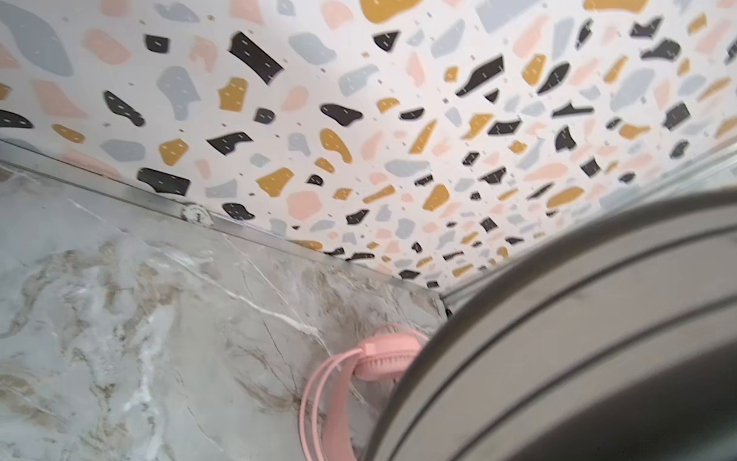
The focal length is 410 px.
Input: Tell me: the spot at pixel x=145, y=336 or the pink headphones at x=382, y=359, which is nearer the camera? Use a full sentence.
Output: Measured from the camera, the closer of the spot at pixel x=145, y=336 and the pink headphones at x=382, y=359 is the spot at pixel x=145, y=336.
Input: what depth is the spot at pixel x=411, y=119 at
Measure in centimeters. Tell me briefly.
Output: The depth of the spot at pixel x=411, y=119 is 50.4 cm.
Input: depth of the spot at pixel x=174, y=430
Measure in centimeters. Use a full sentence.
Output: The camera sees the spot at pixel x=174, y=430 at a depth of 37.4 cm.
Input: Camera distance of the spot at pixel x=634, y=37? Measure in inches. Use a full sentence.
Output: The spot at pixel x=634, y=37 has a depth from the camera of 18.7 in.
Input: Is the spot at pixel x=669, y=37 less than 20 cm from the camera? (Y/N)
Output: N.
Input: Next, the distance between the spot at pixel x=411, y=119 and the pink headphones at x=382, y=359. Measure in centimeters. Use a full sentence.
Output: From the spot at pixel x=411, y=119 to the pink headphones at x=382, y=359 it is 29.2 cm.
